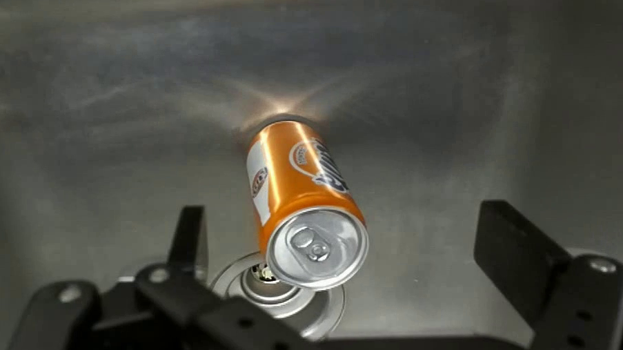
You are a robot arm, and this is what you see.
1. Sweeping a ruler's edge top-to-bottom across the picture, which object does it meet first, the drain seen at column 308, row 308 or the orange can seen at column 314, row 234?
the orange can
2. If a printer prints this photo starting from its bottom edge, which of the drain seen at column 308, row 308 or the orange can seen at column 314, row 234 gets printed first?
the drain
